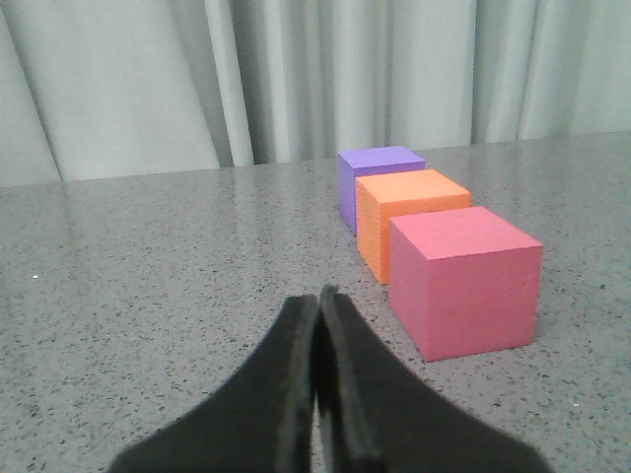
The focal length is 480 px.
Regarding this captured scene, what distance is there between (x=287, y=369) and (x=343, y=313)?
2.7 centimetres

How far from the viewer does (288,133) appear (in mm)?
642

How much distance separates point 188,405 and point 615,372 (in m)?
0.204

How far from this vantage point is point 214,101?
62.7cm

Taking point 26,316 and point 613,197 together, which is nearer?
point 26,316

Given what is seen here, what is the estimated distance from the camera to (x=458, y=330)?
24.6 cm

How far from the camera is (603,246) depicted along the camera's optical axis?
0.361m

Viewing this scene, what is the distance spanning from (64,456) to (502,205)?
39.2 cm

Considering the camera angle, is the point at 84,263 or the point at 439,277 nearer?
the point at 439,277

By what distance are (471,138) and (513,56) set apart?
0.119 m

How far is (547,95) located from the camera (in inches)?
27.03

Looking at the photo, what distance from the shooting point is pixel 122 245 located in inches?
16.39

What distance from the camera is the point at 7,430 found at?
0.222m

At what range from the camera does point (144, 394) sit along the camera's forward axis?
0.239 meters

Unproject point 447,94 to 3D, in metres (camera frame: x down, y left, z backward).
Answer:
(-0.163, -0.177, -0.658)

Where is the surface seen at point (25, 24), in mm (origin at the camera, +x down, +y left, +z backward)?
(-218, 334, -558)

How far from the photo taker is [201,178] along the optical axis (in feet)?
1.956

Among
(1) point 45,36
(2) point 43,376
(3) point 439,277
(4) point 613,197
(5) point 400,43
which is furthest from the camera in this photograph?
(5) point 400,43

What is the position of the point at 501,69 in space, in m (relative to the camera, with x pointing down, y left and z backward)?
(-0.197, -0.251, -0.659)

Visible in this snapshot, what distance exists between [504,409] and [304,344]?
0.534 feet

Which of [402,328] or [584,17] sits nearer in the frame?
[402,328]

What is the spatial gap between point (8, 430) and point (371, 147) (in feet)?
1.772

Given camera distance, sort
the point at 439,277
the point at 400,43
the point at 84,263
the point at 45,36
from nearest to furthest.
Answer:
1. the point at 439,277
2. the point at 84,263
3. the point at 45,36
4. the point at 400,43
